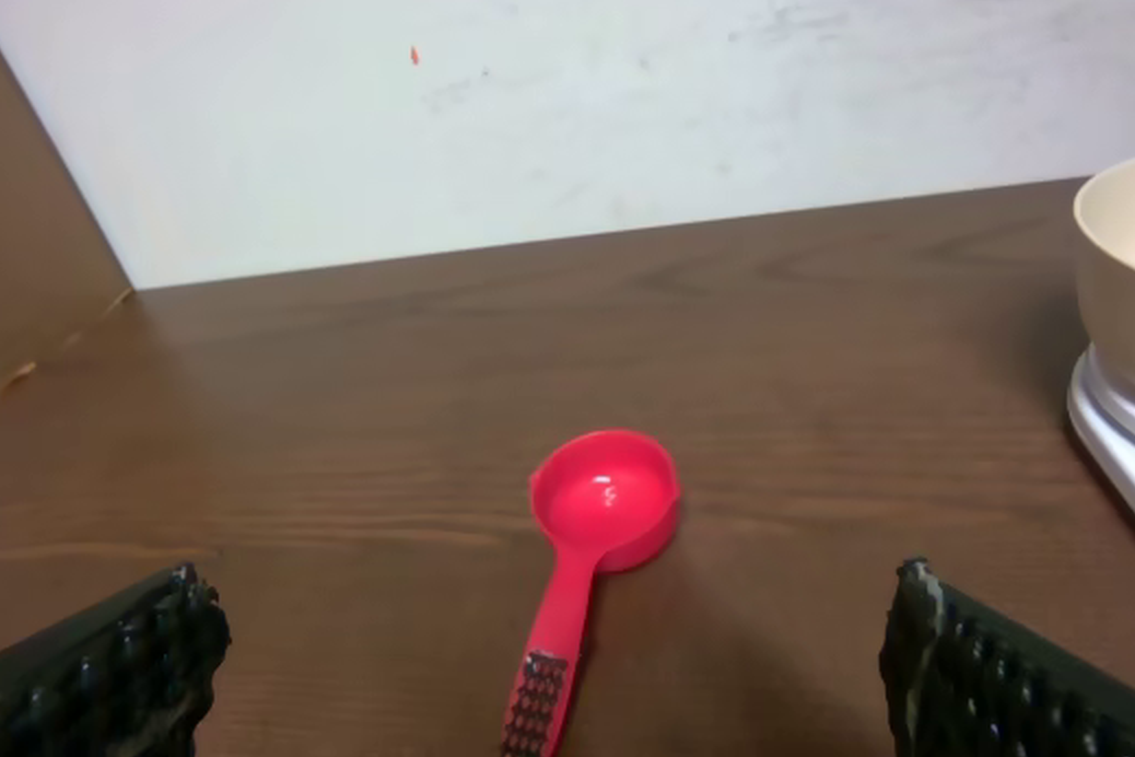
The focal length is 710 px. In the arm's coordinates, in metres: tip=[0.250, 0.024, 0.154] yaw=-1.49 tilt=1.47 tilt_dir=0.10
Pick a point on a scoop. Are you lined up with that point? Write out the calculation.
Scoop: at (604, 486)
Going straight down, the gripper lands: below the picture
Gap right in the picture ≈ -0.004 m
Gap up in the picture ≈ 0.189 m
Picture right, in the arm's axes = (cos(yaw), sin(yaw)) = (cos(-1.49), sin(-1.49)) = (0.081, -0.997)
Picture up, in the arm's axes = (-sin(yaw), cos(yaw)) = (0.997, 0.081)
Move = gap right × picture right + gap up × picture up = -0.004 × (0.081, -0.997) + 0.189 × (0.997, 0.081) = (0.188, 0.019) m
Goal = tip + move = (0.250, 0.024) + (0.188, 0.019) = (0.438, 0.043) m
Length of the move = √(0.188² + 0.019²) = 0.189 m
Lined up (within 0.02 m)? 0.189 ≥ 0.02, so no
